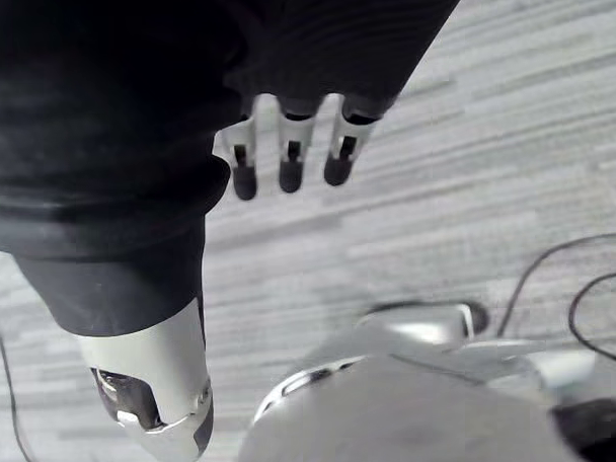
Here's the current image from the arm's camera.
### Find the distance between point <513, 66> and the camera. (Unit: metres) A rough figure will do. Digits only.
0.61

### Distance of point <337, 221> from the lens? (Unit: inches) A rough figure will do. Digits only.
25

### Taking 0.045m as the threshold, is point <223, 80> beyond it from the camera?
Yep

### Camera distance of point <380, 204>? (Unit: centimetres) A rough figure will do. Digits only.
62

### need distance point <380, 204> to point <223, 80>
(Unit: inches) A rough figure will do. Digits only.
23

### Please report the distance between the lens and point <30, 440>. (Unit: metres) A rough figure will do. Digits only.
0.75

